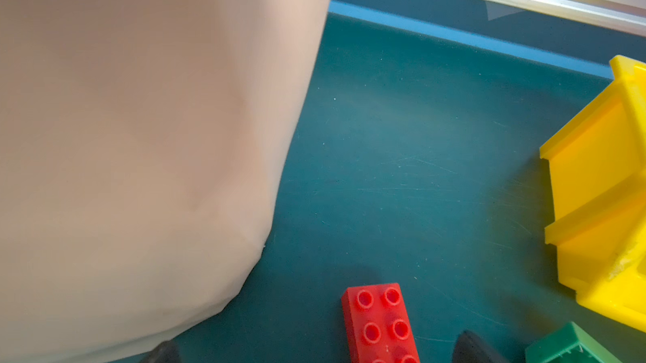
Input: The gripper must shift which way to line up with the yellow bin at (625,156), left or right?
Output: right
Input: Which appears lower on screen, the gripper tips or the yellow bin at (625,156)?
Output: the gripper tips
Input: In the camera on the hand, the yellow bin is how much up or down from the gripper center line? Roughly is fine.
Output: 26 mm up
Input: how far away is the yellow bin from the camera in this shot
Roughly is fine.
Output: around 171 mm
